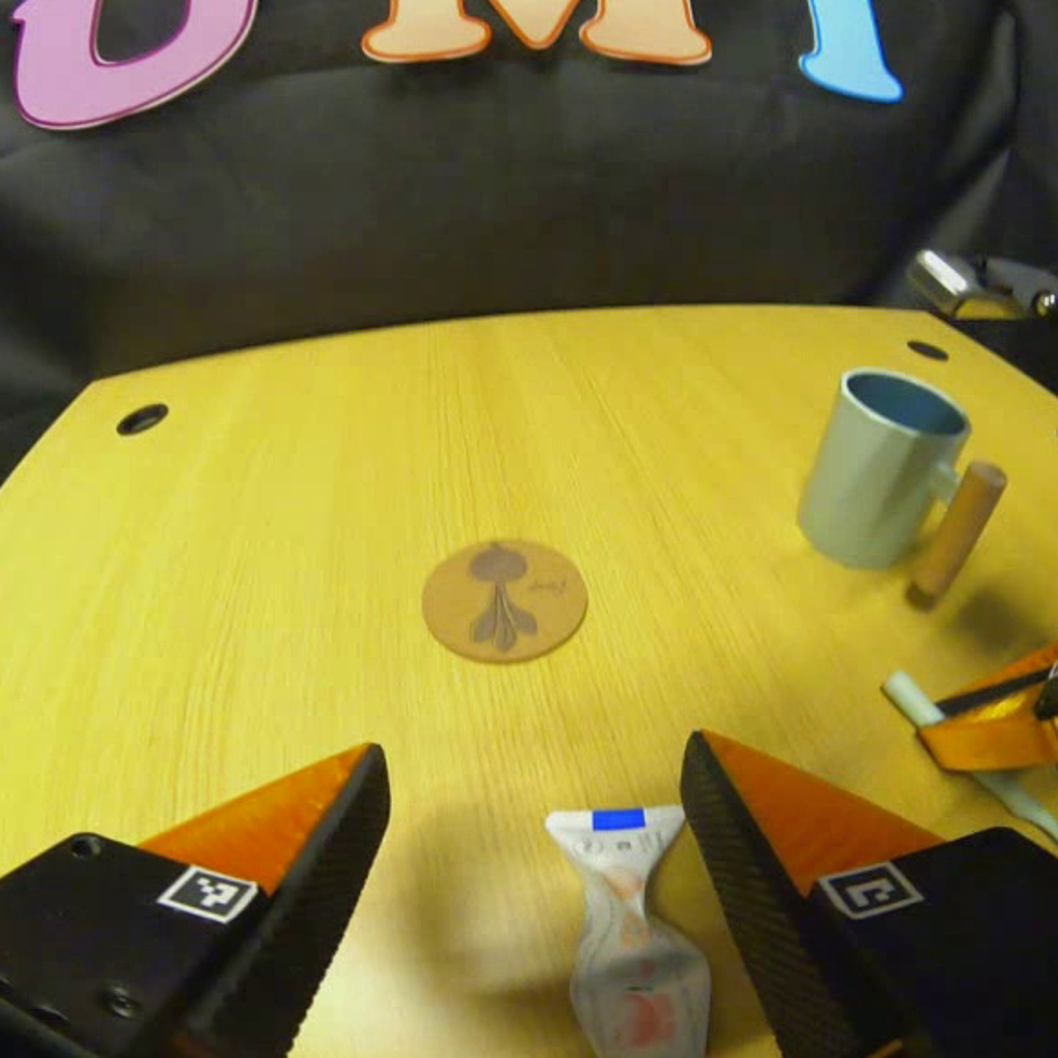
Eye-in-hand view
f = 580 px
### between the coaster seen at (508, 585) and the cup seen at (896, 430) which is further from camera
coaster

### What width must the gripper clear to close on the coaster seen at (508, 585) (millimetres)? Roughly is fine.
80

